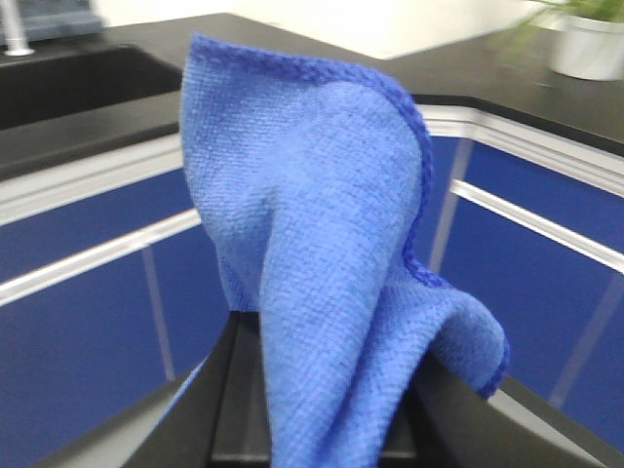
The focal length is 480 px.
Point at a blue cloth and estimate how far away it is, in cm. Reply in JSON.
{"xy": [308, 150], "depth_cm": 9.8}
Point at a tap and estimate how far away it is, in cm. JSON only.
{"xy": [20, 46], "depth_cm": 112.6}
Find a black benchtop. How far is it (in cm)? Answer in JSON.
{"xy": [460, 73], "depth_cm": 112.4}
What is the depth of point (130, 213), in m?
0.90
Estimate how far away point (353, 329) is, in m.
0.08
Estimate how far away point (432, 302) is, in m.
0.10
